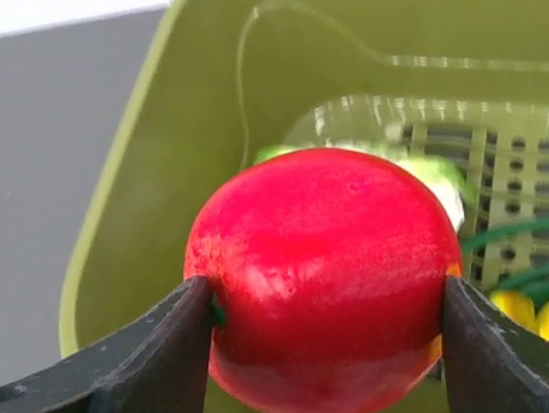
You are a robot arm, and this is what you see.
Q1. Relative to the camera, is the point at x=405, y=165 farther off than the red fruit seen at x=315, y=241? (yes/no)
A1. Yes.

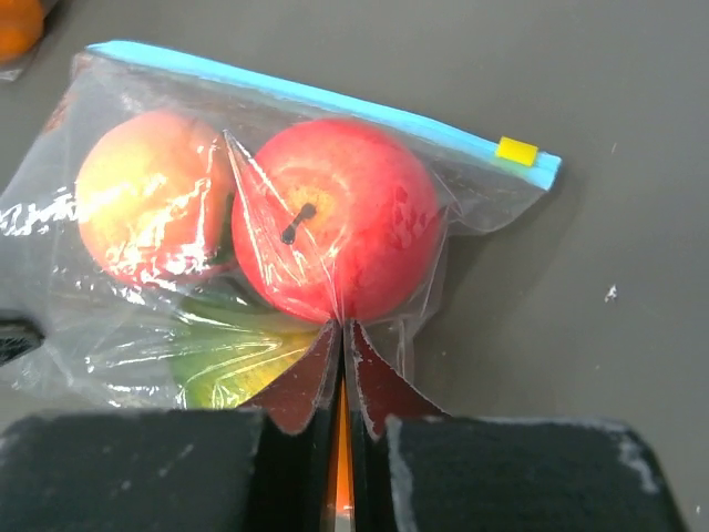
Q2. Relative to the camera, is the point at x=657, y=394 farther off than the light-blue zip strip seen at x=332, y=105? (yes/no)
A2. No.

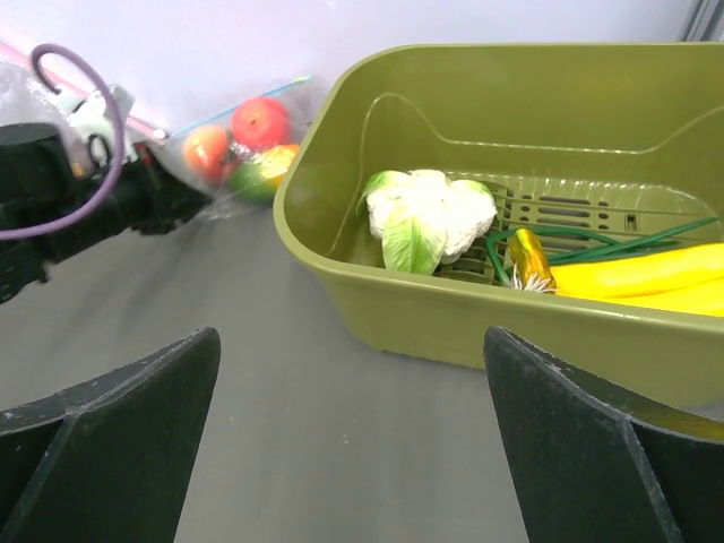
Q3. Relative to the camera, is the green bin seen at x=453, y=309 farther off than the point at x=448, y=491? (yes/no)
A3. No.

